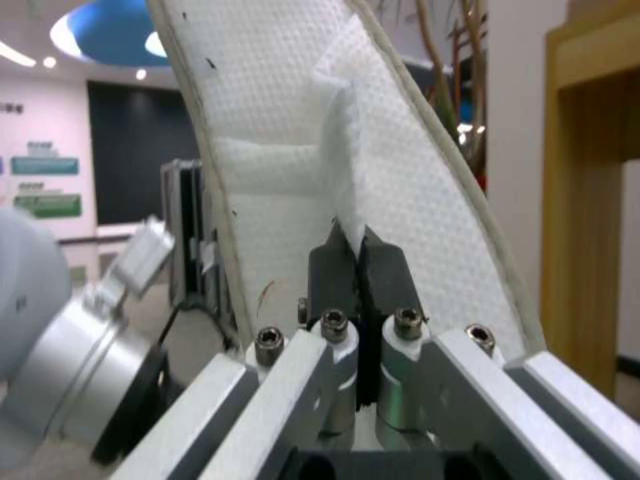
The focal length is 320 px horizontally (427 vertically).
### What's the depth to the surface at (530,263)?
Depth: 79.9 cm.

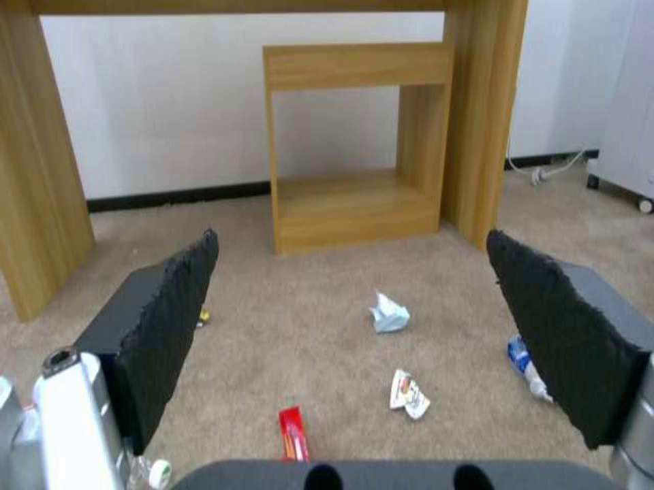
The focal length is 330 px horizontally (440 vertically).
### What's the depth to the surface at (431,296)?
Depth: 87.3 cm.

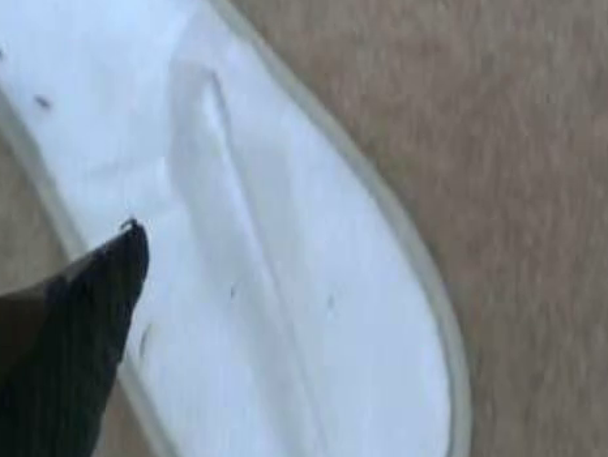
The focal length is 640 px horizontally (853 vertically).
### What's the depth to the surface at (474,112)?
Depth: 23.9 cm.

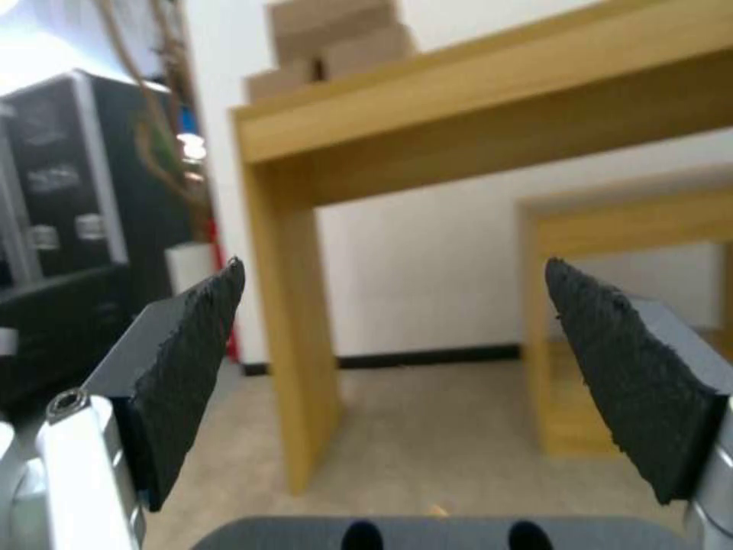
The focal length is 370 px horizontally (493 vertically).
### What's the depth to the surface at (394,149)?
Depth: 109.4 cm.

